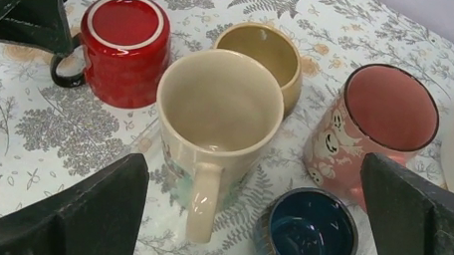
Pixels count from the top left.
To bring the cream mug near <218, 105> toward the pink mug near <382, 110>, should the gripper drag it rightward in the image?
Yes.
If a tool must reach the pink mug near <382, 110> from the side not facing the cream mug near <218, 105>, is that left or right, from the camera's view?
Right.
